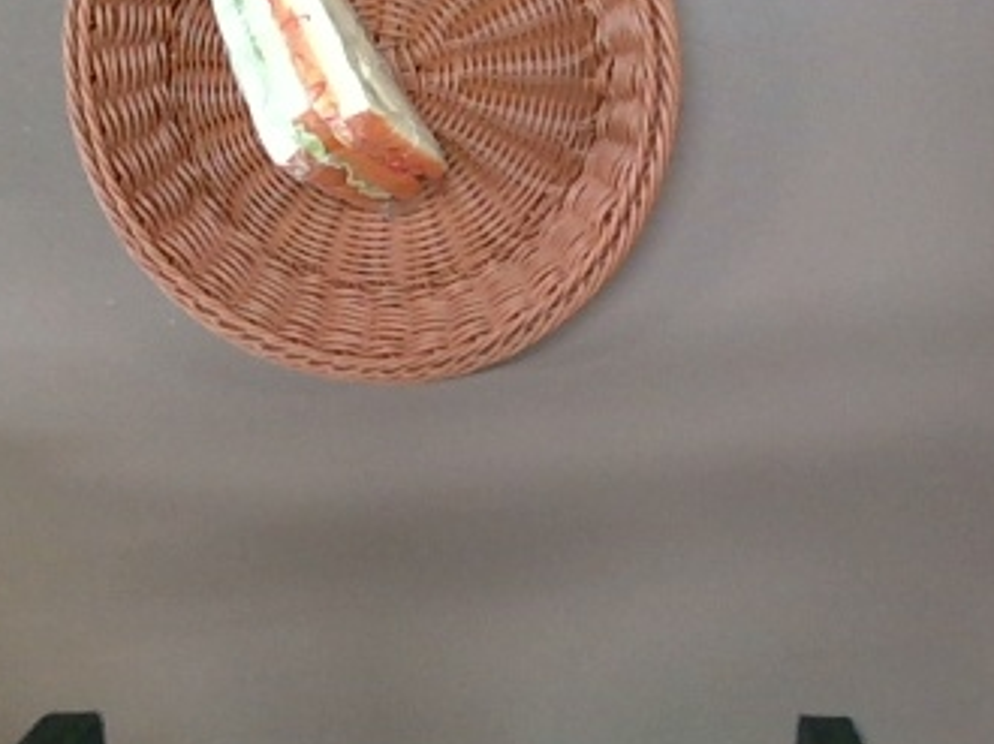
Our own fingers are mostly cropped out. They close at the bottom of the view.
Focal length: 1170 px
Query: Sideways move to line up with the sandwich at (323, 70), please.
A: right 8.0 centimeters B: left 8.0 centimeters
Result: B: left 8.0 centimeters
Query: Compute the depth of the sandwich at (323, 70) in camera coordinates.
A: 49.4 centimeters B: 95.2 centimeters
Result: A: 49.4 centimeters
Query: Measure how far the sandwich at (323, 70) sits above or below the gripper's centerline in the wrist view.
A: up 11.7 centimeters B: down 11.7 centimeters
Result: A: up 11.7 centimeters
